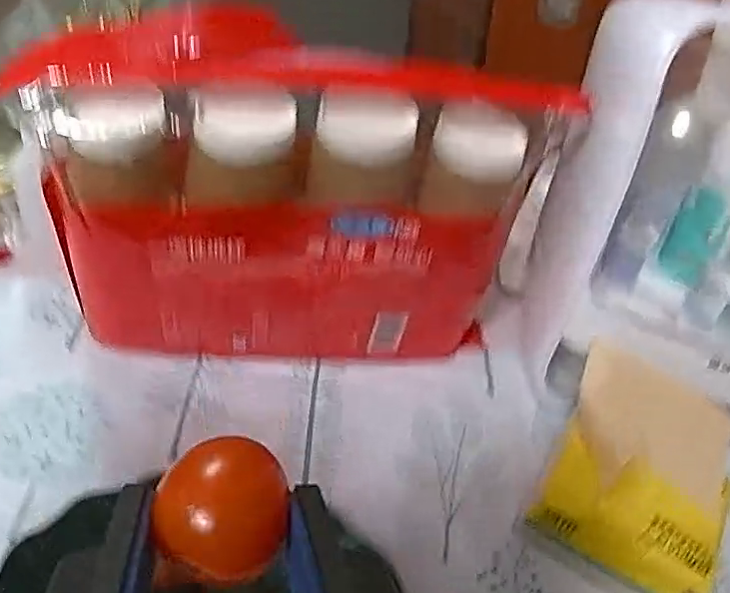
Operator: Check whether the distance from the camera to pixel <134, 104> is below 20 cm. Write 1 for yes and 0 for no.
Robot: 0
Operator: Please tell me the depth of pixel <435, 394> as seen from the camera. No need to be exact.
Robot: The depth is 0.44 m.
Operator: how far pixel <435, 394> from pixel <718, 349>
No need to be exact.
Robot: Close to 0.21 m.
